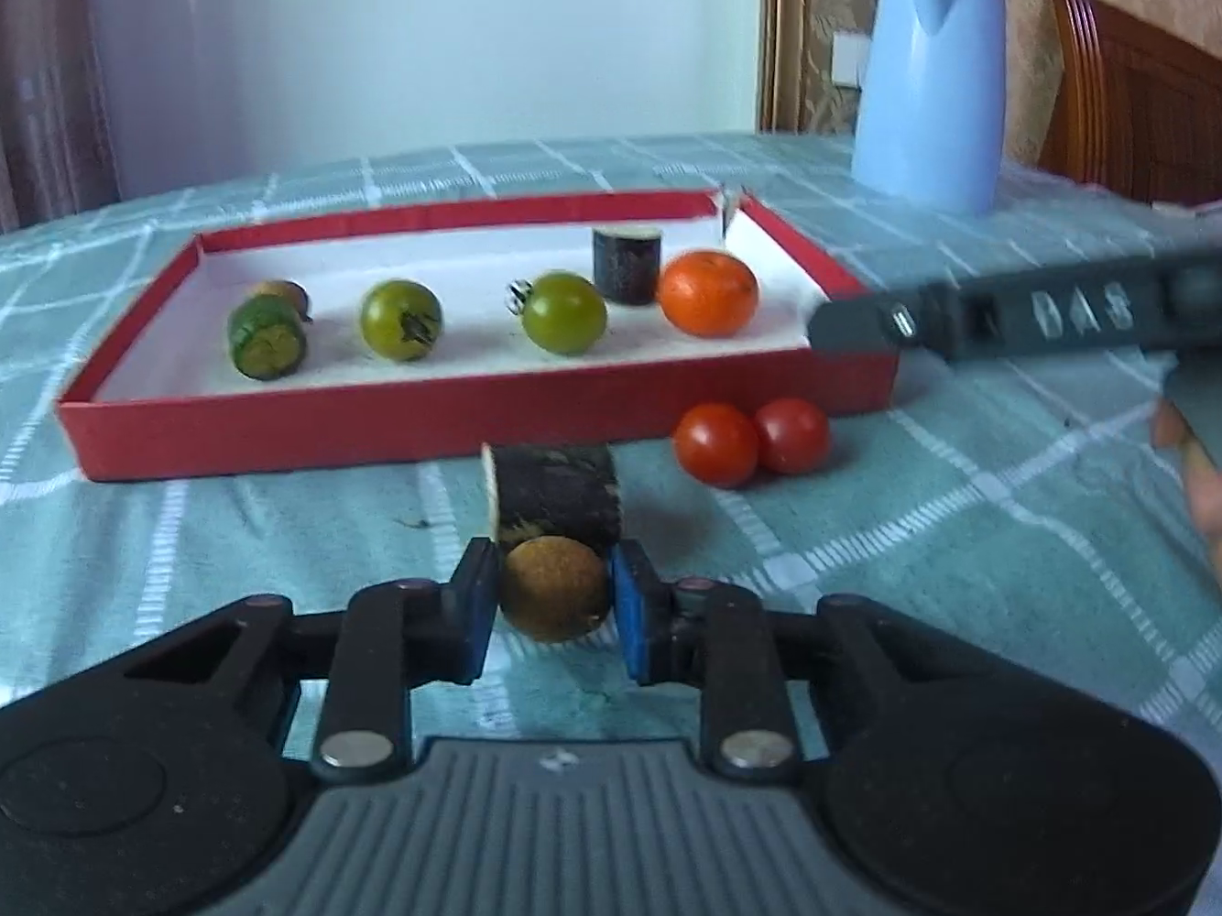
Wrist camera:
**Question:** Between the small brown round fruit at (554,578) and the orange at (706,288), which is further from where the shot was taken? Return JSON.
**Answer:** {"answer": "orange"}

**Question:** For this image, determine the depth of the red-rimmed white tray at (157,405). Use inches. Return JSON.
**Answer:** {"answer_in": 7.7}

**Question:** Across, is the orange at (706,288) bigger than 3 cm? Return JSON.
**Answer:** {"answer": true}

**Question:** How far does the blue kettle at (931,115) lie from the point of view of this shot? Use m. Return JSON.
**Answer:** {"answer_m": 0.499}

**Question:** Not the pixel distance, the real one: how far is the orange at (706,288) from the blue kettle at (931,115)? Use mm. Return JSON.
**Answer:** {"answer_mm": 387}

